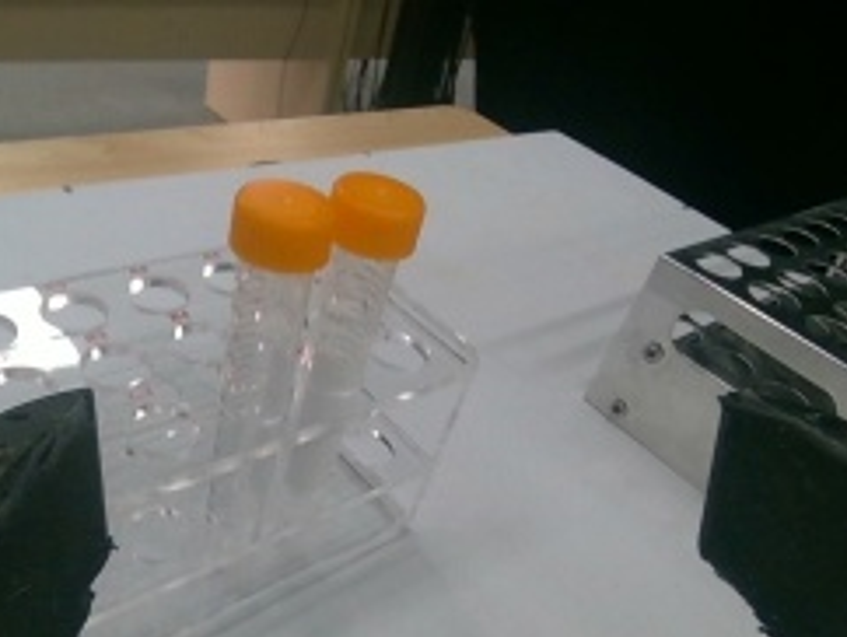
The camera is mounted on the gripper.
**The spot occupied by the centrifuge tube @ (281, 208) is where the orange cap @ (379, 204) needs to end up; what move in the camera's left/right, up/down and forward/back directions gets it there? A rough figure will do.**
20 millimetres left, 4 millimetres down, 11 millimetres back

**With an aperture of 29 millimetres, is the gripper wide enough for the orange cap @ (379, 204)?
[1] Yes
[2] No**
[1] Yes

